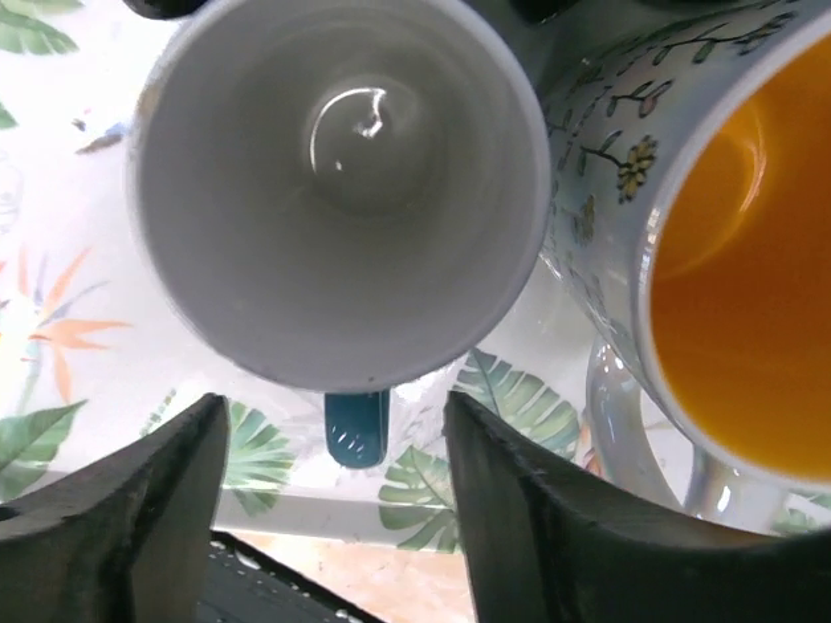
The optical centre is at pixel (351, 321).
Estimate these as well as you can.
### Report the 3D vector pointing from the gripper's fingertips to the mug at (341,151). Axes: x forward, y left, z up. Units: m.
(0.045, 0.000, 0.078)

